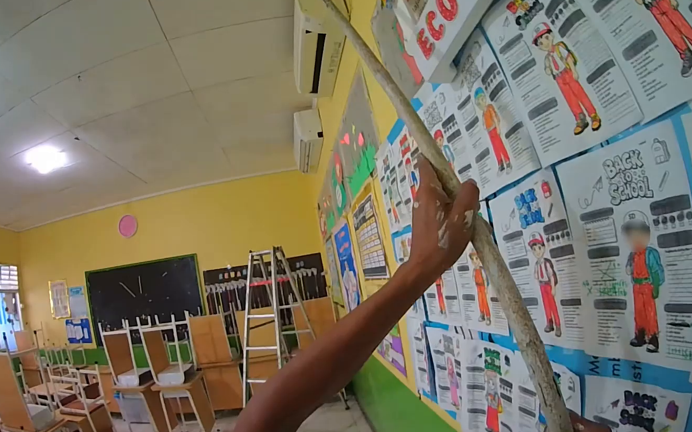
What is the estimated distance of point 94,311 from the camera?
4.752 metres

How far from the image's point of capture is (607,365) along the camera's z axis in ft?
1.041

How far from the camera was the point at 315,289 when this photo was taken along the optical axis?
16.317 ft

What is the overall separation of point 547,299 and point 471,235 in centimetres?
28.4

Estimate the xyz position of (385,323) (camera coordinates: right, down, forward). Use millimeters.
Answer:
(42, 113, 324)

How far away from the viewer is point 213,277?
4.782m

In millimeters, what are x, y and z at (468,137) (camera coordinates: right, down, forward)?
(268, -175, 656)

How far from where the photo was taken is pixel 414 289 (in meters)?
0.324

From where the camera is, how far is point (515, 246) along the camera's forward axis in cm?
54.8

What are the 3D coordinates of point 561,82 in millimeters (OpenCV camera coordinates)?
(311, -199, 360)

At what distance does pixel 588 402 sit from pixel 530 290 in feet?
0.793

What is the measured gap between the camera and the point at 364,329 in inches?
12.39

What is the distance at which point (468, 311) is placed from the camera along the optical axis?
0.766 meters

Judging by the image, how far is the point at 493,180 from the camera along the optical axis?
22.85 inches
